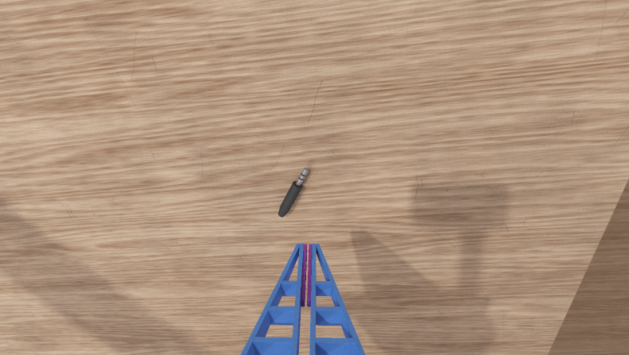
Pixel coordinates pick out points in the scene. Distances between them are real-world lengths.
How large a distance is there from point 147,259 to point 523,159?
0.293 metres

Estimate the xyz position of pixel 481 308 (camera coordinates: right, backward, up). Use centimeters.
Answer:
(14.6, -27.7, -11.4)

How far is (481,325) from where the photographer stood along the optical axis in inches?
11.36

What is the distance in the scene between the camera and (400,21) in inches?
6.39

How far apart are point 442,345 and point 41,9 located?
398 millimetres

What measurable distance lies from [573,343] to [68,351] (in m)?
2.261

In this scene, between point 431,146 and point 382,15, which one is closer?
point 382,15

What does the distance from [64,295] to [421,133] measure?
0.347 meters

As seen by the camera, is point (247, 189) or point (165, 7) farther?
point (247, 189)

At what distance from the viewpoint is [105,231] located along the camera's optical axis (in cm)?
24.8

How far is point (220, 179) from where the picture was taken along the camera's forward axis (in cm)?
21.8

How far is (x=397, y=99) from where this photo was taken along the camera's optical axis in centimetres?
18.4

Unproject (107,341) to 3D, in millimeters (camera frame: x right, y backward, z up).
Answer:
(-220, -330, -174)

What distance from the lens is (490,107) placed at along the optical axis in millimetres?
184

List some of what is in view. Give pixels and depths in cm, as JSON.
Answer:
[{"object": "plug", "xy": [292, 194], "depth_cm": 21.3}]

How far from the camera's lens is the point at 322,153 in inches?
8.04

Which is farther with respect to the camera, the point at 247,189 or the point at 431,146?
the point at 247,189

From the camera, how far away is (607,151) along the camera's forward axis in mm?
196
